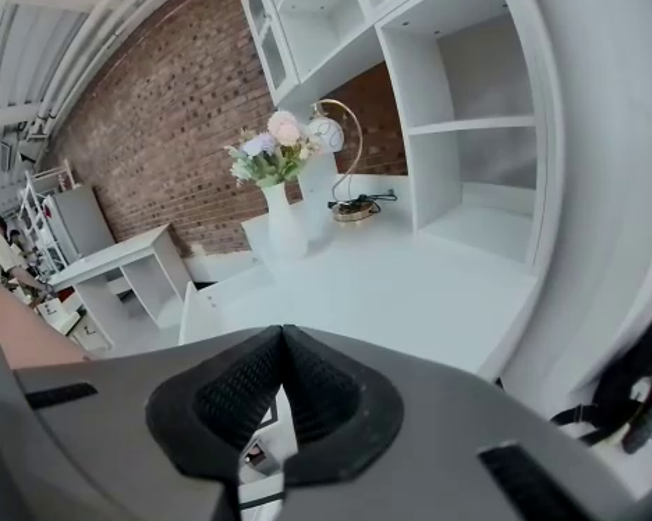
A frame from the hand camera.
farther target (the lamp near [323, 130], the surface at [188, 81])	The surface at [188, 81].
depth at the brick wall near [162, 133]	1.153 m.
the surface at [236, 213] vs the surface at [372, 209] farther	The surface at [236, 213].
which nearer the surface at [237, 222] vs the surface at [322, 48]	The surface at [322, 48].
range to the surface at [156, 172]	1.339 m.
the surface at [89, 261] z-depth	1.141 m.
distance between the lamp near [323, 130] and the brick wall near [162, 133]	1.534 m.
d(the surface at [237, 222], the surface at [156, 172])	0.907 m.
